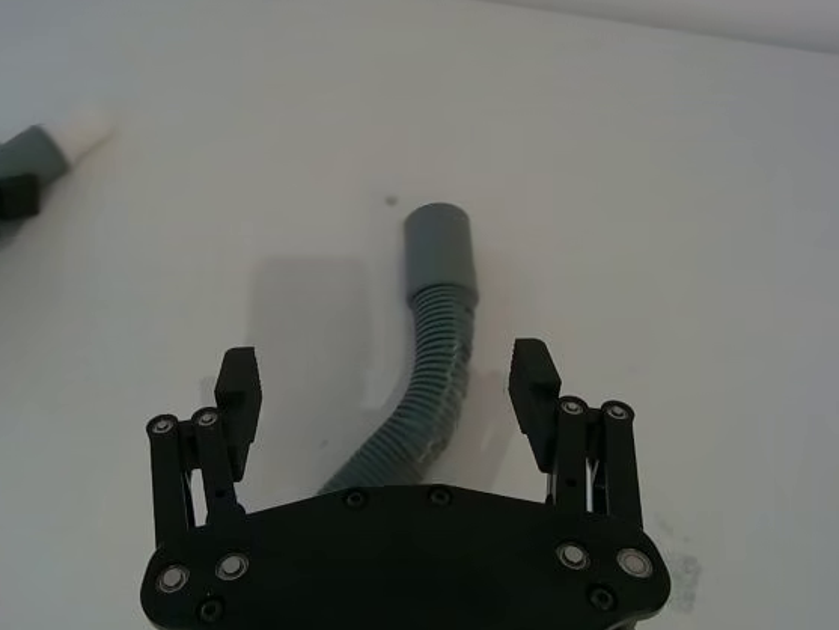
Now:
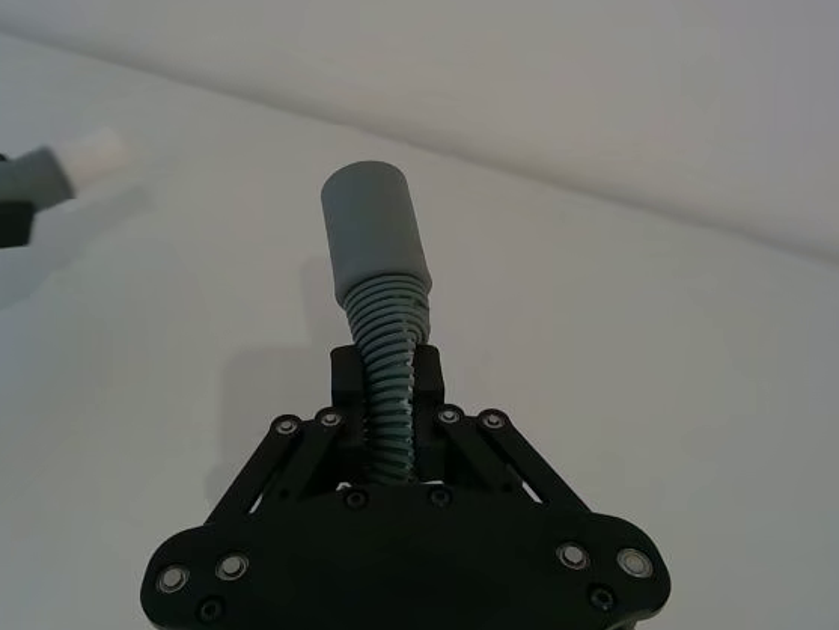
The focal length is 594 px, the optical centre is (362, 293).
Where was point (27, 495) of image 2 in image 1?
[75, 379]
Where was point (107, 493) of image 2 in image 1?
[150, 369]
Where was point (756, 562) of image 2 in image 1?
[786, 361]
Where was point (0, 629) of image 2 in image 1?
[76, 493]
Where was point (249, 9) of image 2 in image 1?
out of view
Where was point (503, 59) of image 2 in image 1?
out of view
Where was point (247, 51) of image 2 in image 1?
out of view
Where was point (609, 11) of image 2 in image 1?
out of view
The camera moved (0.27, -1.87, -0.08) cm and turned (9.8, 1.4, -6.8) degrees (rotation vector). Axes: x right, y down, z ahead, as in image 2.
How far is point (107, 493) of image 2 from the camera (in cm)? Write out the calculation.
Same point in image 1: (150, 369)
Lens distortion: small
Corrected for the turn = (150, 369) rotated by (-9.8, -1.4, 6.8) degrees = (112, 448)
Shift in y = 448 - 493 = -45 px
Pixels from centre = 448 - 293 = 155 px
Depth = (focal length * move down - pixels from centre * move ahead) / shift = (594 * (-1.87) - 155 * (-0.08)) / (-45) = (-1110.78 - (-12.4)) / (-45) = -1098.38 / (-45) = 24.4 cm
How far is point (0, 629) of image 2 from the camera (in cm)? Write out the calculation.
Same point in image 1: (76, 493)
Lens distortion: small
Corrected for the turn = (76, 493) rotated by (-9.8, -1.4, 6.8) degrees = (6, 577)
Shift in y = 577 - 629 = -52 px
Pixels from centre = 577 - 293 = 284 px
Depth = (focal length * move down - pixels from centre * move ahead) / shift = (594 * (-1.87) - 284 * (-0.08)) / (-52) = (-1110.78 - (-22.72)) / (-52) = -1088.06 / (-52) = 20.9 cm
